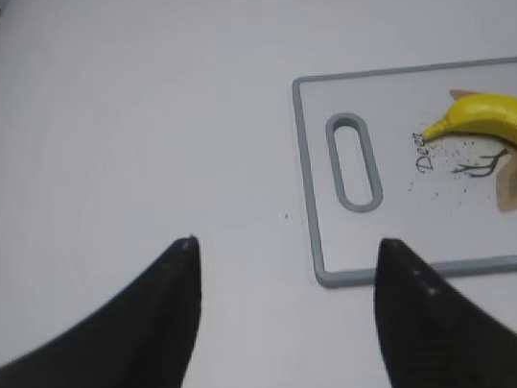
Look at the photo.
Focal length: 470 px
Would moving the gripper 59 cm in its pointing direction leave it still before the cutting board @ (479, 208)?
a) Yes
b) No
b
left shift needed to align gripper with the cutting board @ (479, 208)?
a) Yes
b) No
b
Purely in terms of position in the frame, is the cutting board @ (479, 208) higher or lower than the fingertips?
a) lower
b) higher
b
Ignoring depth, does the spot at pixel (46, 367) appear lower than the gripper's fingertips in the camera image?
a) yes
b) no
a
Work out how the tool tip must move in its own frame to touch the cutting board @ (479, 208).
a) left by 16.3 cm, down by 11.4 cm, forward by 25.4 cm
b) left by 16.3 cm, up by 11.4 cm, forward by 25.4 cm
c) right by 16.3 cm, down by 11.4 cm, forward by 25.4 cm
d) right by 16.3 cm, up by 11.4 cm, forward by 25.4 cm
c
